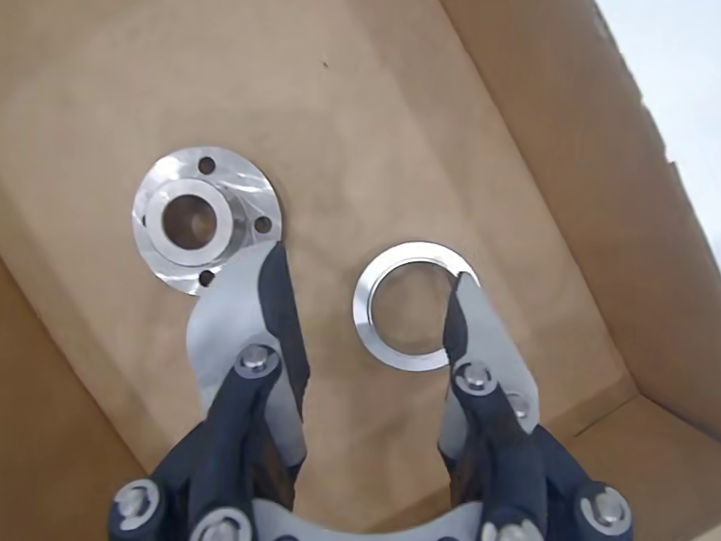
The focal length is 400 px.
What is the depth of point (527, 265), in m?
0.16
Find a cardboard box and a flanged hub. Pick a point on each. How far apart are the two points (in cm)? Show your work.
Cardboard box: at (157, 48), depth ≈ 14.8 cm
Flanged hub: at (239, 189), depth ≈ 15.2 cm
Difference across the image ≈ 6.3 cm
Depth difference = 15.2 − 14.8 = 0.4 cm
Distance = √(difference across the image² + depth difference²) = √(6.3² + 0.4²) = 6.3 cm
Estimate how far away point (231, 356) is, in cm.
9.9
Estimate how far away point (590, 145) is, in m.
0.12
